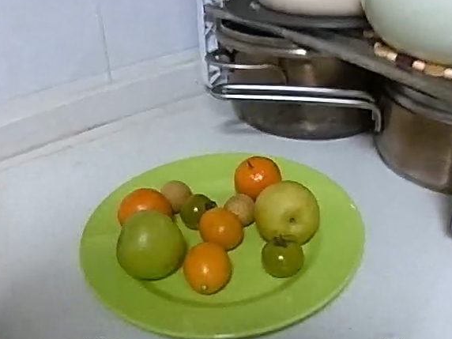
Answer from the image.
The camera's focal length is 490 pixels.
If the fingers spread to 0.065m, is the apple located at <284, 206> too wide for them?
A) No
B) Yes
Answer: A
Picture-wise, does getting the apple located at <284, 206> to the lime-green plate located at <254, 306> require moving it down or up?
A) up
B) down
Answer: B
